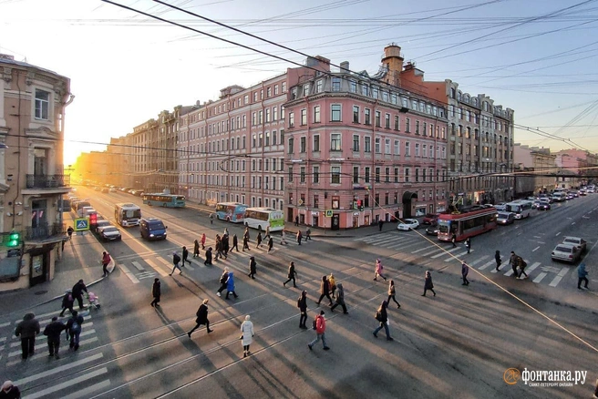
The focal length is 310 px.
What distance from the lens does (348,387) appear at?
8977mm

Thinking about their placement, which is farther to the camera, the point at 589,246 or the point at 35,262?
the point at 589,246

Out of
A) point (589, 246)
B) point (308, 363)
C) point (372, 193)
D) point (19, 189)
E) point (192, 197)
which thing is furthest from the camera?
point (192, 197)

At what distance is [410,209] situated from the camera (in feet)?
151

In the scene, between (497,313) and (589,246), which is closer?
(497,313)

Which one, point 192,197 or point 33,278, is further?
point 192,197

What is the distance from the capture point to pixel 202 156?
6322 cm

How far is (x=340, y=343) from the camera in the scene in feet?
37.7

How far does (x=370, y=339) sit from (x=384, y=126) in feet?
112

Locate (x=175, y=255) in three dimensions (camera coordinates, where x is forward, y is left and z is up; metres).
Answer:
(19.88, 7.86, -3.57)

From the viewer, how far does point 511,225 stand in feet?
135

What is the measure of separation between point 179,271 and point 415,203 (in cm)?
3613

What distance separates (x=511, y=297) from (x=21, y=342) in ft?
70.9

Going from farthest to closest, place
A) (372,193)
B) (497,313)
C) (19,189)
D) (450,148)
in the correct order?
(450,148)
(372,193)
(19,189)
(497,313)

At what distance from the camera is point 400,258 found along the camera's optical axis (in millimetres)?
24359

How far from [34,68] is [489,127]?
239 feet

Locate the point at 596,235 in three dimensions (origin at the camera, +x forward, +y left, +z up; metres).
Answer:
(33.53, -31.96, -3.87)

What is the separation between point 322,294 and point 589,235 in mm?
35036

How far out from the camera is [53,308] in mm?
15297

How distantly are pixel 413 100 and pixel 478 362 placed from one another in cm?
4186

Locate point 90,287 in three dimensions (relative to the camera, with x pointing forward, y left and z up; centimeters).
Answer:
(1789, 1194, -504)

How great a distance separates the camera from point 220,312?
14297 mm

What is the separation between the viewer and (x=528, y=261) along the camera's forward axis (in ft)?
77.0
